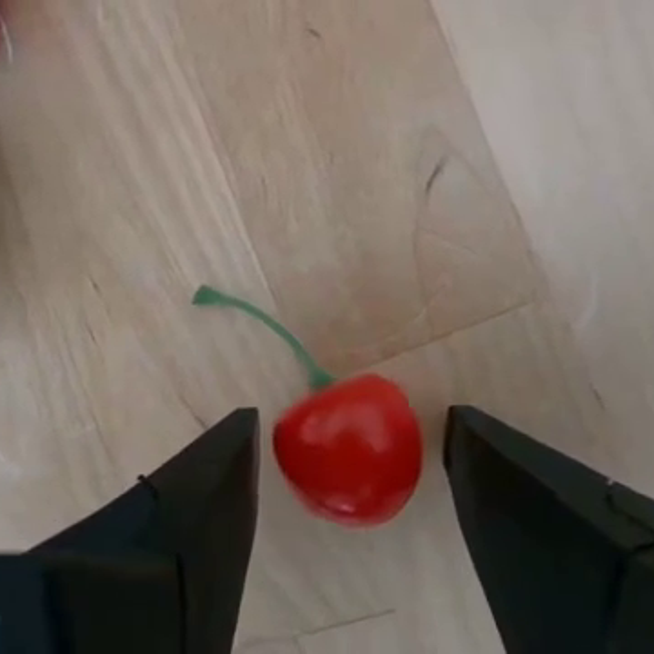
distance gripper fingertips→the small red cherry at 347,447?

About 10 mm straight-line.

